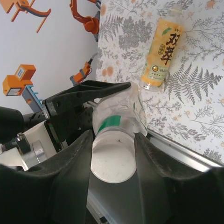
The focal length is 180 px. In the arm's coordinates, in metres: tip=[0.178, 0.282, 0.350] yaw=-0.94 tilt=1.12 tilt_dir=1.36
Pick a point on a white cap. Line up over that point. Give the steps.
White cap: pixel (114, 162)
Where the gripper would land: (113, 134)
Gap right in the picture ≈ 0.009 m
Gap up in the picture ≈ -0.019 m
Picture right, in the arm's axes = (cos(yaw), sin(yaw)) = (cos(-0.94), sin(-0.94)) = (0.590, -0.808)
Picture up, in the arm's axes = (-sin(yaw), cos(yaw)) = (0.808, 0.590)
Move = gap right × picture right + gap up × picture up = 0.009 × (0.590, -0.808) + (-0.019) × (0.808, 0.590) = (-0.010, -0.018) m
Goal = tip + move = (0.178, 0.282) + (-0.010, -0.018) = (0.168, 0.264) m
Length of the move = √((-0.010)² + (-0.018)²) = 0.021 m
Lined up to begin with (within 0.02 m)? 0.021 ≥ 0.02, so no
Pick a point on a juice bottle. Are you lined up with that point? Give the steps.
Juice bottle: pixel (164, 49)
Where the gripper would land: (113, 134)
Gap right in the picture ≈ -0.183 m, ignoring height (the point only appears right of the landing spot because of the viewpoint)
Gap up in the picture ≈ 0.130 m
Picture right, in the arm's axes = (cos(yaw), sin(yaw)) = (cos(-0.94), sin(-0.94)) = (0.590, -0.808)
Picture up, in the arm's axes = (-sin(yaw), cos(yaw)) = (0.808, 0.590)
Move = gap right × picture right + gap up × picture up = -0.183 × (0.590, -0.808) + 0.130 × (0.808, 0.590) = (-0.003, 0.225) m
Goal = tip + move = (0.178, 0.282) + (-0.003, 0.225) = (0.175, 0.507) m
Length of the move = √((-0.003)² + 0.225²) = 0.225 m
Lined up (within 0.02 m)? 0.225 ≥ 0.02, so no
